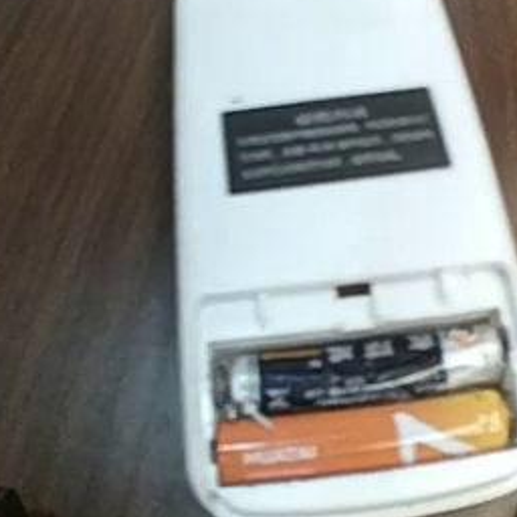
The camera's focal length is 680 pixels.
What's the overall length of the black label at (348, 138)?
Looks like 3.6 centimetres.
